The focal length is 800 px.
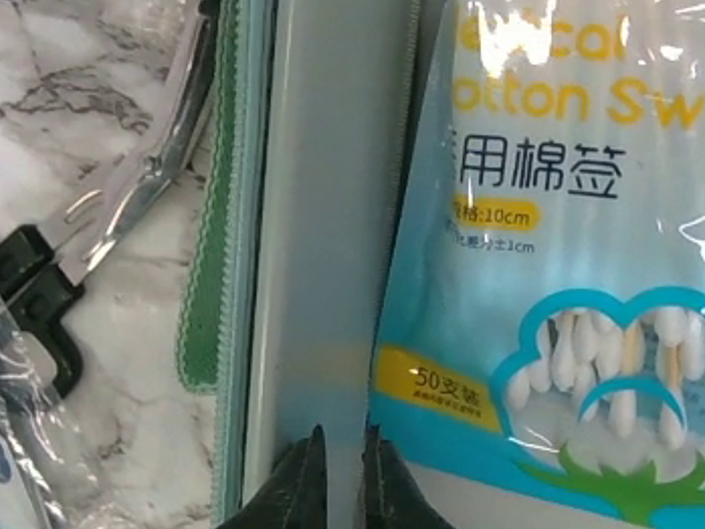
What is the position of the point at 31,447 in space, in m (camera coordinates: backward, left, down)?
(-0.241, 0.099, 0.056)

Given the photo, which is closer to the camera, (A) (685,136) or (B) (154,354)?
(A) (685,136)

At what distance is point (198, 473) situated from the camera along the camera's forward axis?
0.232 metres

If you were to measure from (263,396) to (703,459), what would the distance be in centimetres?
9.2

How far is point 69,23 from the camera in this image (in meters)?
0.219

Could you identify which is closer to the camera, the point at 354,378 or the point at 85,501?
the point at 354,378

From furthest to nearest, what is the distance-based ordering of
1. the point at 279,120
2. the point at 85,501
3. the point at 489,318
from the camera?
the point at 85,501 → the point at 489,318 → the point at 279,120

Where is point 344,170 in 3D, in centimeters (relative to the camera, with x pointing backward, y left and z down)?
(-14.2, 0.1, -1.6)

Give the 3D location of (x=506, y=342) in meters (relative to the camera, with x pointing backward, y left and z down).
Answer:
(-0.163, -0.032, 0.016)

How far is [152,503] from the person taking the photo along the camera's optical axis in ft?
0.782

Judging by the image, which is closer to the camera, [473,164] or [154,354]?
[473,164]

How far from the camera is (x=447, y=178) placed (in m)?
0.161

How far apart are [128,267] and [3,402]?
0.058m

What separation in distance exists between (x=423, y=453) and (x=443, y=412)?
0.55 inches

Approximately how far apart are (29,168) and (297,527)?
16.3 centimetres

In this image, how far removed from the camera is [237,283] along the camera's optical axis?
0.129 metres

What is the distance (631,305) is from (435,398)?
0.154ft

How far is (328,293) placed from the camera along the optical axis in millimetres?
147

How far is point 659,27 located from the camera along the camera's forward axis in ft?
0.464

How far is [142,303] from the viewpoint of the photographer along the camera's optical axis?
8.94 inches

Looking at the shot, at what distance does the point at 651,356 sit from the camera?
6.07 inches

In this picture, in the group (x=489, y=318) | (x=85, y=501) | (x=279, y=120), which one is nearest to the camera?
(x=279, y=120)

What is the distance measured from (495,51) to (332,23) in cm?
3.9
